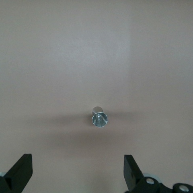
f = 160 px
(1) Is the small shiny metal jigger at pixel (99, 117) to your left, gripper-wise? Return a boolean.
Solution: False
